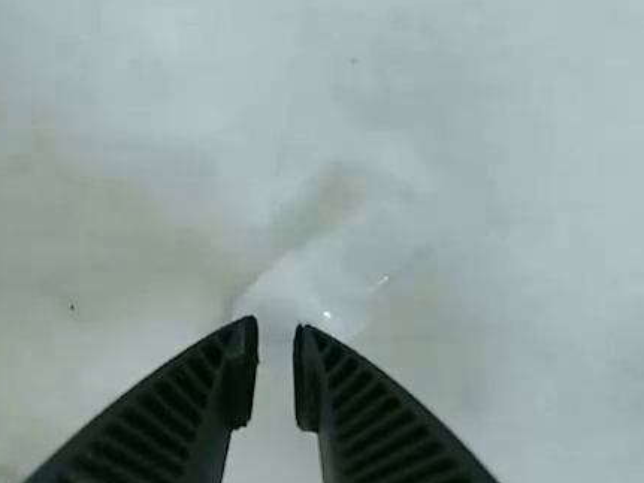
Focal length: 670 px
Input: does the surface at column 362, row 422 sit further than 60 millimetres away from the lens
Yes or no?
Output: Yes
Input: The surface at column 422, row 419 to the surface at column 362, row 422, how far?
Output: 9 millimetres
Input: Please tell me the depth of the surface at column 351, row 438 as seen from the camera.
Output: 102 millimetres
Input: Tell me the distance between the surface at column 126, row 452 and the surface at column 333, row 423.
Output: 32 millimetres
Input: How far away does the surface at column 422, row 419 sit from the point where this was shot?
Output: 104 millimetres
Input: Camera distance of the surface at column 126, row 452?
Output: 96 millimetres
